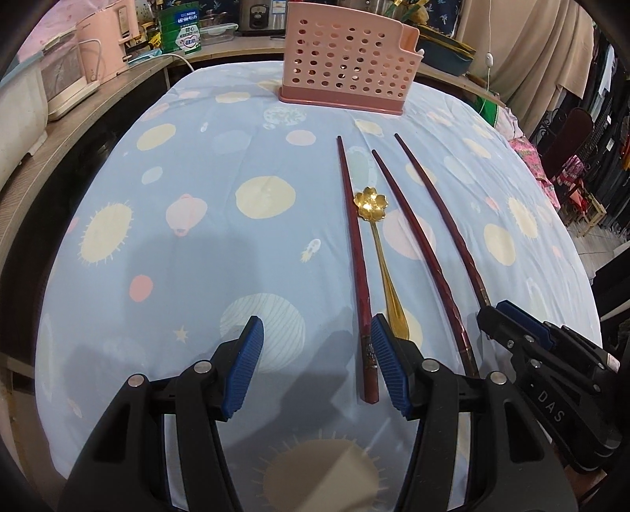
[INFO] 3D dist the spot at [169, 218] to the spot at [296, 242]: 4in
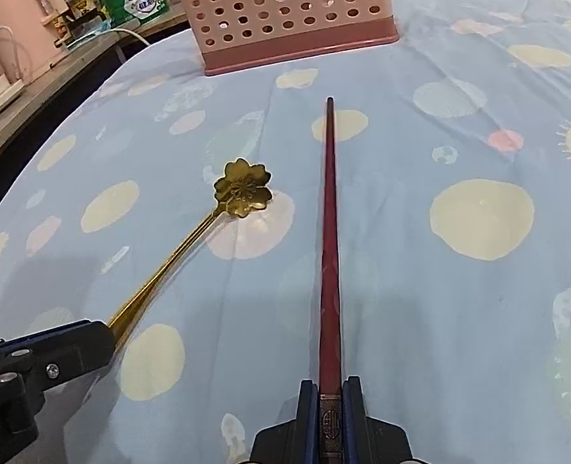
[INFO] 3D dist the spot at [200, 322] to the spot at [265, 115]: 6in
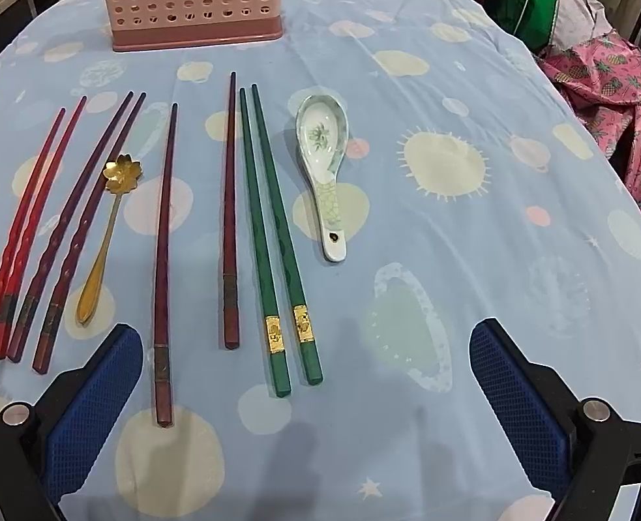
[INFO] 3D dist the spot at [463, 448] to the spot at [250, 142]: 9in
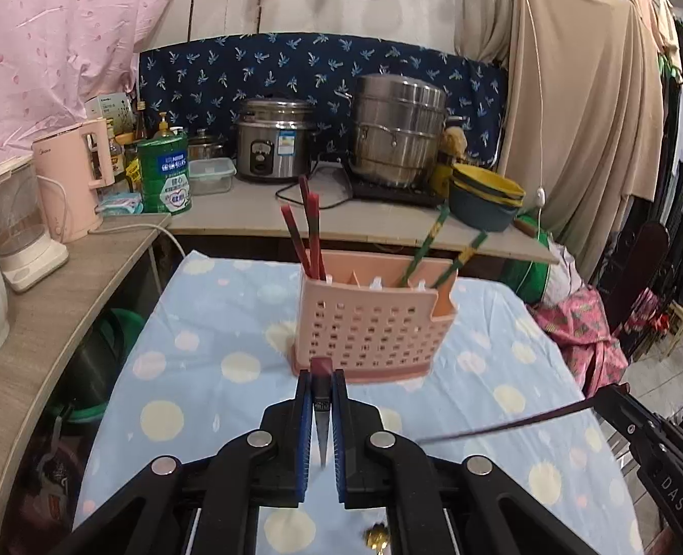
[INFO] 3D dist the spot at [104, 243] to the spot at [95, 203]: 5in
